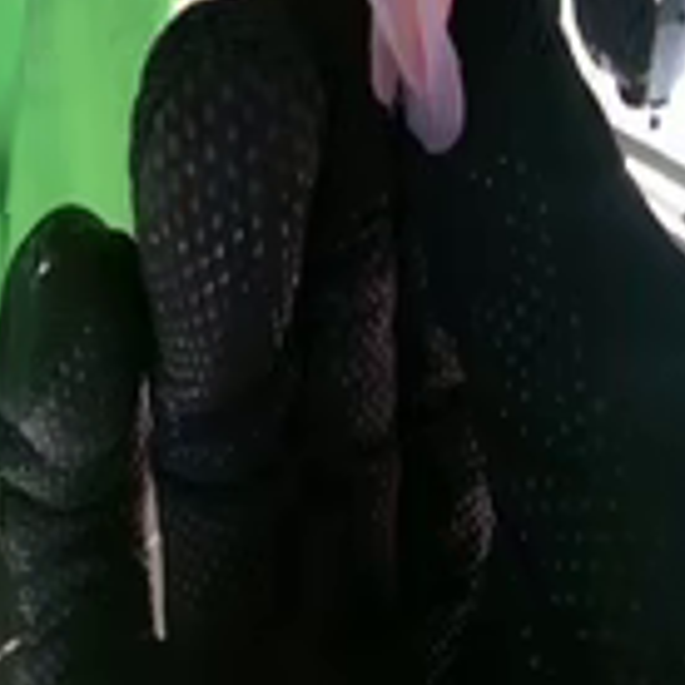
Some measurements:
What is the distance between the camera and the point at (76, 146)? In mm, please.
1118 millimeters
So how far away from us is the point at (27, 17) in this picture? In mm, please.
983 millimeters
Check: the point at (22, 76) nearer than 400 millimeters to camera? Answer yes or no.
no
